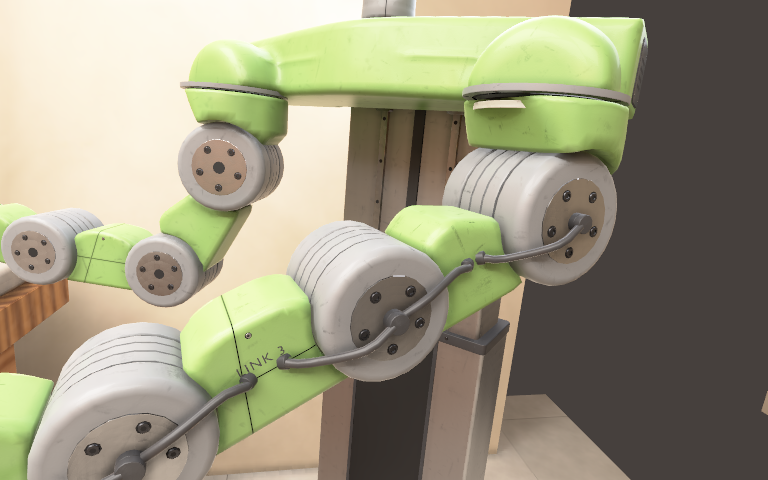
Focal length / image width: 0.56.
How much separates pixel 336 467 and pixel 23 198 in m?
1.228

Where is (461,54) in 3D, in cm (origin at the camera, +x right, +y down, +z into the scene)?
(7.4, -17.7, 42.0)

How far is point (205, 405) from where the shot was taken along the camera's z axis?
0.258 m

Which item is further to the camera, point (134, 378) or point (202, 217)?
point (202, 217)

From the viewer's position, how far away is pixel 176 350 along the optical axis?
0.290m

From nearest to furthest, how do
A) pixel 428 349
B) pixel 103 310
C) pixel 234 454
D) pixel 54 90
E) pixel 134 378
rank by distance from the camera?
pixel 134 378 → pixel 428 349 → pixel 54 90 → pixel 103 310 → pixel 234 454

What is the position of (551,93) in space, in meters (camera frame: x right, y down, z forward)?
(0.122, -0.106, 0.319)

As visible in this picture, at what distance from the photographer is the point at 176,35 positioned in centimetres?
128.2

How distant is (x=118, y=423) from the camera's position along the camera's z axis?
9.38 inches

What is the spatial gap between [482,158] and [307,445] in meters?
1.601

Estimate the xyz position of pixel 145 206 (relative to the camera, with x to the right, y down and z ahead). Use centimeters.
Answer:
(-74.5, -10.5, 137.1)

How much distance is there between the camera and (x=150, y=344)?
0.283m

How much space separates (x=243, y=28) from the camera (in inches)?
51.75

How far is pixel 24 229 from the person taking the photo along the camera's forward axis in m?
0.579

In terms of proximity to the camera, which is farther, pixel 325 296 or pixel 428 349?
pixel 428 349

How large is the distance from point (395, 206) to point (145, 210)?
1057mm

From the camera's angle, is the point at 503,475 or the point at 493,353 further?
the point at 503,475

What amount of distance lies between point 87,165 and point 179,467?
1.349 m

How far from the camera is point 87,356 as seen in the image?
274 millimetres

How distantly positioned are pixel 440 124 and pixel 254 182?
25.5cm

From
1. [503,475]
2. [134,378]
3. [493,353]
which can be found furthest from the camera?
[503,475]

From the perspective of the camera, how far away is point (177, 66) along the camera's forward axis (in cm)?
130.1

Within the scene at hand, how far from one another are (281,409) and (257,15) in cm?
132.4
